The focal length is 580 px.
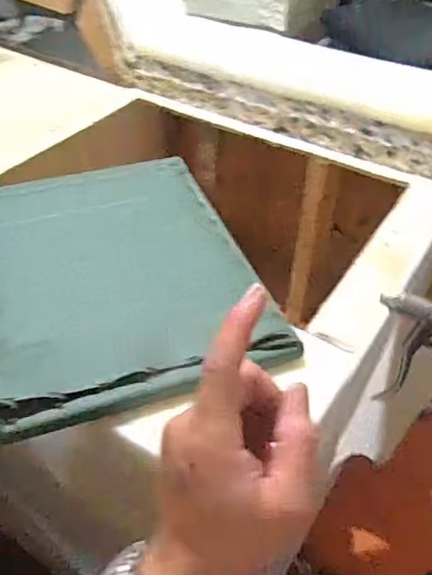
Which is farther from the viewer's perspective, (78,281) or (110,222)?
(110,222)

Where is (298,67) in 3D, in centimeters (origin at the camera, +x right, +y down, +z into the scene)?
(15.9, -42.4, 111.0)

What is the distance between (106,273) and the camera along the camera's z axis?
0.577m

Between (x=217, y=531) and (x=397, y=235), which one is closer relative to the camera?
(x=217, y=531)

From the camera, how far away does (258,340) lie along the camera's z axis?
1.665 feet

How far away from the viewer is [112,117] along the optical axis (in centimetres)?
110.1

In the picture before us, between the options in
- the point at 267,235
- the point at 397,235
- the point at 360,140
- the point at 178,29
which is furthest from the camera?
the point at 267,235

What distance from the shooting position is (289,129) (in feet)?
3.283

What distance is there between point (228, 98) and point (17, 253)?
0.604 meters

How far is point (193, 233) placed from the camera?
613 millimetres

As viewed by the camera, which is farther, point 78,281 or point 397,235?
point 397,235

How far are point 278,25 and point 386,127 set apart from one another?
3.477ft

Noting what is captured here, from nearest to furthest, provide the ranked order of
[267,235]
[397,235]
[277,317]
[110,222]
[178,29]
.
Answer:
[277,317]
[110,222]
[397,235]
[178,29]
[267,235]

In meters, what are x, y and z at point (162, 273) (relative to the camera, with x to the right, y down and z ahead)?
(-0.054, -0.014, 0.584)

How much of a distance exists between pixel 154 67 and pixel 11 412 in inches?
32.41

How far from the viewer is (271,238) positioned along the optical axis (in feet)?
4.659

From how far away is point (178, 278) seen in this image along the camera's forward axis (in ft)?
1.905

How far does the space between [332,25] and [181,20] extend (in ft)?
3.507

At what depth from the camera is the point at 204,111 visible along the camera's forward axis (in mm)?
1067

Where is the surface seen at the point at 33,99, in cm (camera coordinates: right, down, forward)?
(-35.1, -36.3, 109.9)

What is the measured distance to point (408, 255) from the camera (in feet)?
2.545

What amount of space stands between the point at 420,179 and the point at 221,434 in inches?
29.17

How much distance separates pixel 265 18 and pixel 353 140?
1.029 metres
